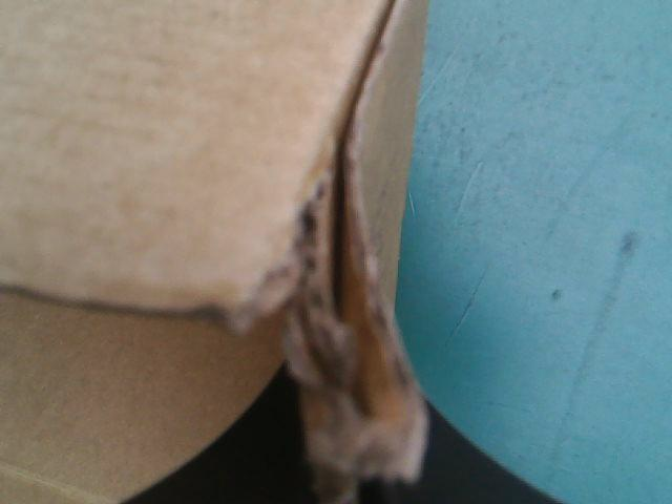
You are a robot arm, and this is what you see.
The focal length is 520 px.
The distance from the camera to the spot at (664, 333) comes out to 9 inches.
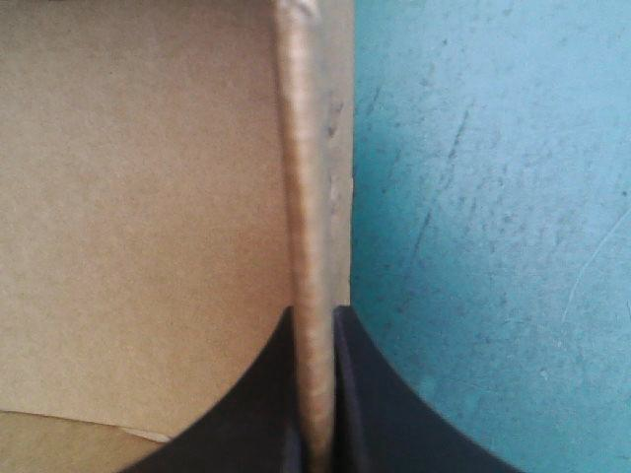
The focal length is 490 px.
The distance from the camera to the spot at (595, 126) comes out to 9 inches.
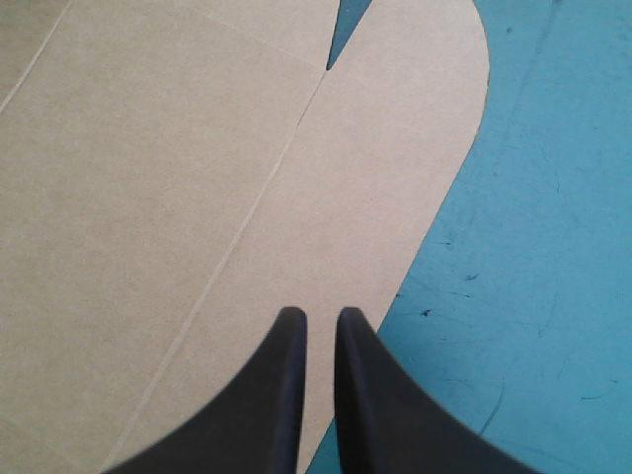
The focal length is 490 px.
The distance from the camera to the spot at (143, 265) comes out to 12 inches.
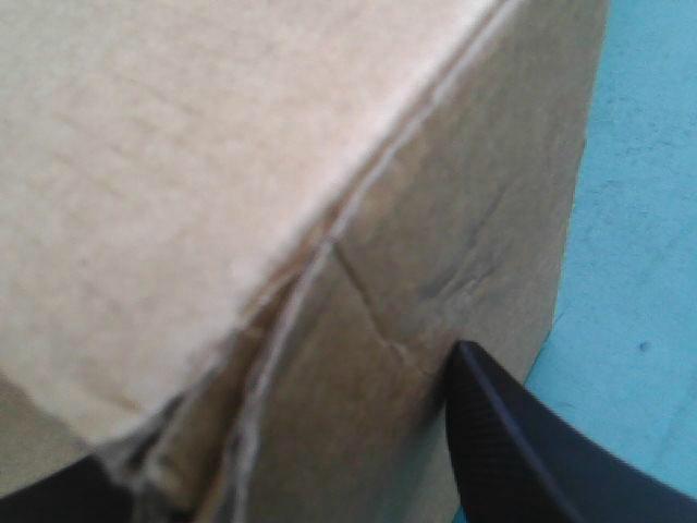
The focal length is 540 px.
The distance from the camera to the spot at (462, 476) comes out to 4 inches.
